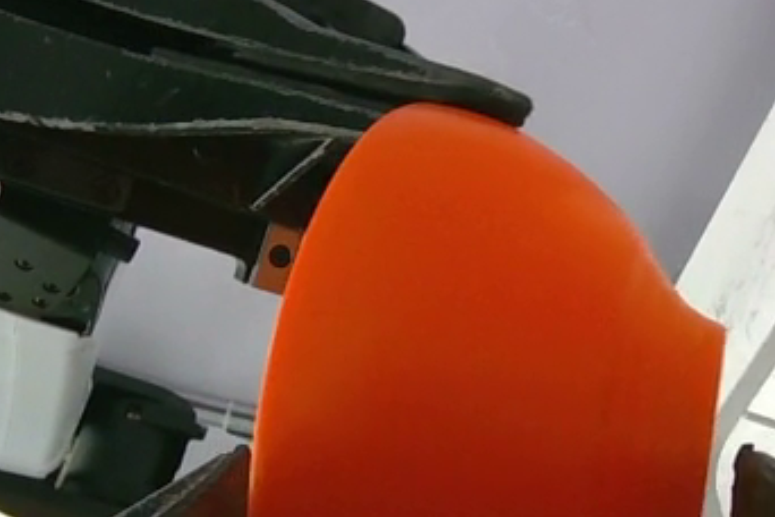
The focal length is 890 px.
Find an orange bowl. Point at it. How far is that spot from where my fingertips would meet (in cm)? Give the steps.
Where the fingertips would meet: at (492, 470), depth ≈ 14.9 cm
Orange bowl: at (490, 391), depth ≈ 11.7 cm
Ahead = object depth − fingertip depth = 11.7 − 14.9 = -3.2 cm
Right of the fingertips ≈ 0.0 cm
Down from the fingertips ≈ -1.5 cm
Distance = √(ahead² + right² + down²) = √((-3.2)² + 0.0² + (-1.5)²) = 3.5 cm
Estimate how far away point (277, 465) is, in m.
0.11
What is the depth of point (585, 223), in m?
0.14
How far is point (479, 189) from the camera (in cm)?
12.8
